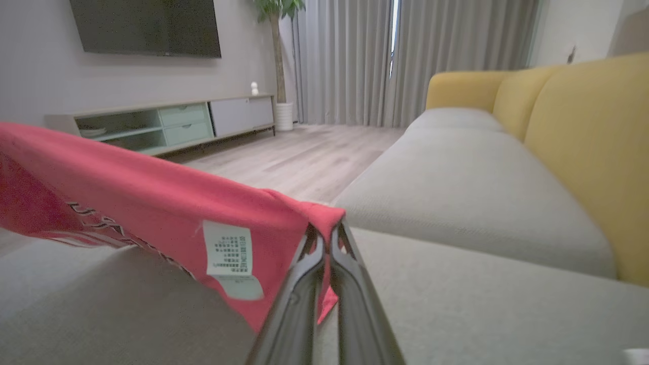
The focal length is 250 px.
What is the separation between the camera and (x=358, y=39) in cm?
328.5

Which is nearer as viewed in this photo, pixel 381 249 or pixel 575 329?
pixel 575 329

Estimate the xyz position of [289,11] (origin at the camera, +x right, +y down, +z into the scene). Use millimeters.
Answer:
(-394, -2136, 2745)

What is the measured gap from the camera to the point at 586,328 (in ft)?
0.730

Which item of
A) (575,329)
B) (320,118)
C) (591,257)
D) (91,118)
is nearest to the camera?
(575,329)

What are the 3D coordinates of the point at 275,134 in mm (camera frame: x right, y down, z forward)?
(-631, -867, 3154)

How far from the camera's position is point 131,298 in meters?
0.272

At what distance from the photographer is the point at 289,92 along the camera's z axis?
3773 millimetres

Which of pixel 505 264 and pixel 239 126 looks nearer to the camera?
pixel 505 264

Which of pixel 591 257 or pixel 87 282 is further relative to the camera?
pixel 591 257

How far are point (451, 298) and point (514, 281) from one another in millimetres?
96

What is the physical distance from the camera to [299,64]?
3.738 m

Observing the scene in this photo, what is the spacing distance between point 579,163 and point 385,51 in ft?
10.374

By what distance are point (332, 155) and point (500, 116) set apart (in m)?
1.297

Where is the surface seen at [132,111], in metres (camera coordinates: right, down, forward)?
(-1.322, -0.628, 1.676)

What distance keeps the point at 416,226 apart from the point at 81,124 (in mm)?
2103

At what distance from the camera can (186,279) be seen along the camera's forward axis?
295 millimetres

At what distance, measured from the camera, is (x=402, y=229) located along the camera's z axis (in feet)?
1.686

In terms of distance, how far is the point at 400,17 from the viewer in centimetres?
298.6

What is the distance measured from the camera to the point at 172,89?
7.266 ft

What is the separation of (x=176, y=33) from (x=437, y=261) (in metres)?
2.733

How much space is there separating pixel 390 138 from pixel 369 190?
2386mm

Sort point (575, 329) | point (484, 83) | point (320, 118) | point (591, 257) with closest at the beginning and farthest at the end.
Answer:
1. point (575, 329)
2. point (591, 257)
3. point (484, 83)
4. point (320, 118)
